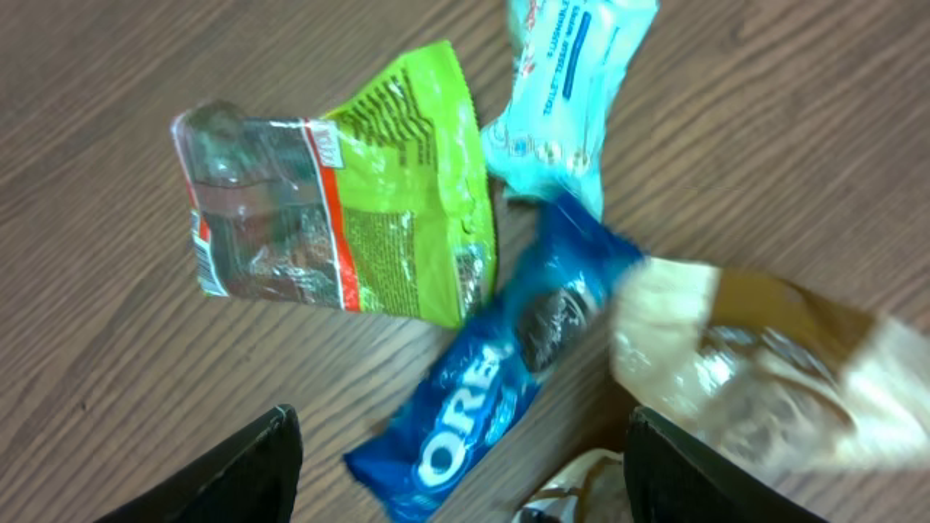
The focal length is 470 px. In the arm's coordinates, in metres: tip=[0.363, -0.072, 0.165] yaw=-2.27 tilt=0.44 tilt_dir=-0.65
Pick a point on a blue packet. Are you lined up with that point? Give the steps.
Blue packet: pixel (470, 401)
Where the gripper would land: (469, 330)
Gap right in the image ≈ 0.001 m
Gap up in the image ≈ -0.033 m
Image right, in the arm's axes = (cos(yaw), sin(yaw)) = (cos(-2.27), sin(-2.27)) = (-0.644, -0.765)
Image up, in the arm's axes = (-sin(yaw), cos(yaw)) = (0.765, -0.644)
Move = gap right * image right + gap up * image up = 0.001 * (-0.644, -0.765) + (-0.033) * (0.765, -0.644) = (-0.026, 0.020) m
New position = tip + move = (0.363, -0.072) + (-0.026, 0.020) = (0.337, -0.052) m
Distance to move = sqrt((-0.026)^2 + 0.020^2) = 0.033 m
Lined up (within 0.02 m)? 0.033 >= 0.02, so no
